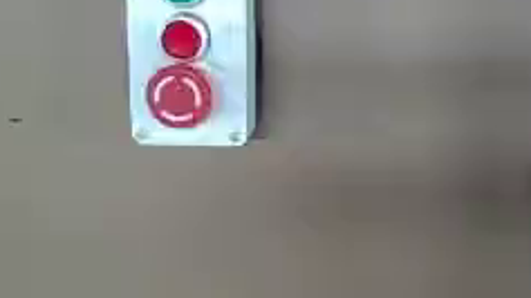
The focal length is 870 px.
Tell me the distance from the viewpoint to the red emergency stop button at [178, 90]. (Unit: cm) Approximately 51 centimetres
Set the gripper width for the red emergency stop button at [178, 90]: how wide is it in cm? Approximately 4 centimetres
